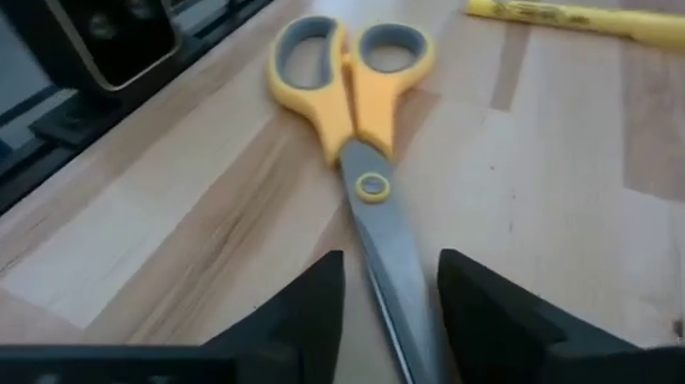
gripper tip distance to the yellow pen (m): 0.158
end effector centering move for the yellow-handled scissors (m): right 0.007 / down 0.012
